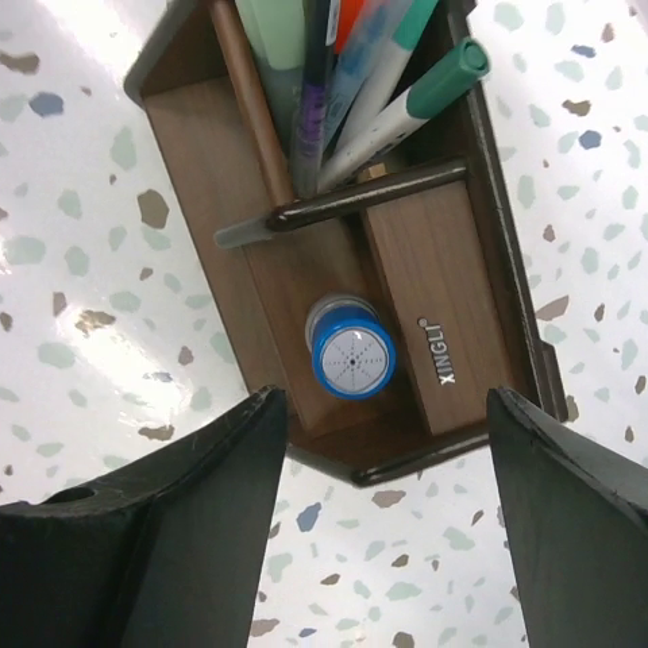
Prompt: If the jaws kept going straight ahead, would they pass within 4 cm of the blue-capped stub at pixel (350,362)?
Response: Yes.

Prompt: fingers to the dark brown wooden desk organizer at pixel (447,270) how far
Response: ~6.9 cm.

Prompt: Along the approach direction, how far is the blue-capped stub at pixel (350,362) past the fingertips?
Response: ~2.3 cm.

